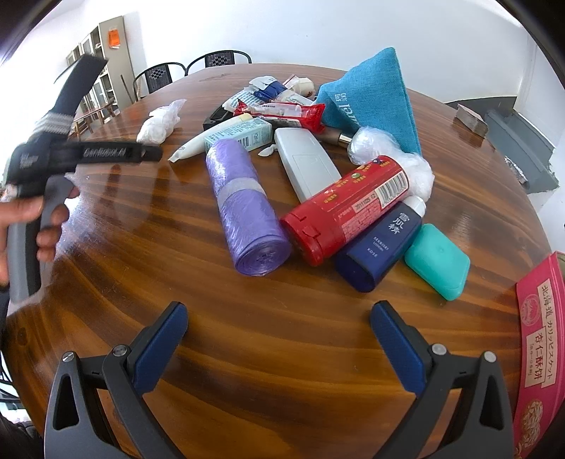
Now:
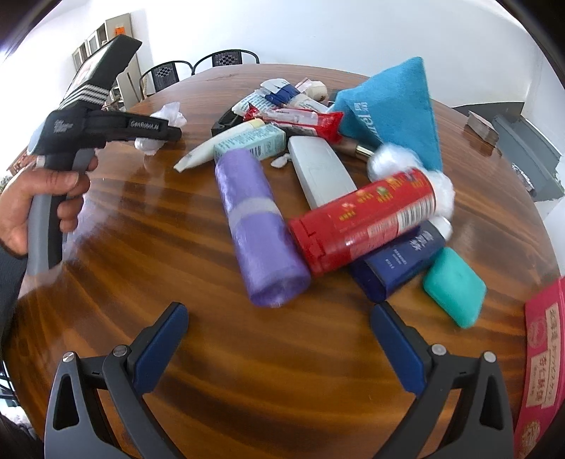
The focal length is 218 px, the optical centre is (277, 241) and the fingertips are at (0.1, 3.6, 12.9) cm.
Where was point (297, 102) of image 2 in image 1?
[284, 98]
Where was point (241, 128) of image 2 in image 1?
[230, 122]
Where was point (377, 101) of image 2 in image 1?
[355, 91]
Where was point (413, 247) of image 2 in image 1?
[392, 231]
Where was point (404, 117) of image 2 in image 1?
[380, 104]
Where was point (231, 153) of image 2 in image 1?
[220, 142]
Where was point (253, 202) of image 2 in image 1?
[239, 181]
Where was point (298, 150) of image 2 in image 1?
[283, 140]
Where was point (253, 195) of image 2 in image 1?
[239, 175]
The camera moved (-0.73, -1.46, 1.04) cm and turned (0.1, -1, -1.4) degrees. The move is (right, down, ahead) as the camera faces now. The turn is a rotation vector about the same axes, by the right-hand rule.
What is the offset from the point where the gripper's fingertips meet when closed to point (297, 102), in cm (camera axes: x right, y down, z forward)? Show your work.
Same point in image 1: (284, 98)
Lens distortion: too large to triangulate
Depth ≈ 22.8 cm
Right of the camera ≈ 2.4 cm
Down from the camera ≈ -17.1 cm
From the fingertips = (right, down, depth) - fingertips = (2.4, -17.1, 22.8) - (0.1, 3.6, 12.9) = (2.3, -20.7, 9.9) cm
Is that point where the fingertips would close? no
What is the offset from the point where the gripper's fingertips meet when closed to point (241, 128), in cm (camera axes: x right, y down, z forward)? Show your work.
Same point in image 1: (230, 122)
Lens distortion: too large to triangulate
Depth ≈ 19.0 cm
Right of the camera ≈ -3.6 cm
Down from the camera ≈ -11.0 cm
From the fingertips = (right, down, depth) - fingertips = (-3.6, -11.0, 19.0) - (0.1, 3.6, 12.9) = (-3.7, -14.6, 6.1) cm
Is that point where the fingertips would close? no
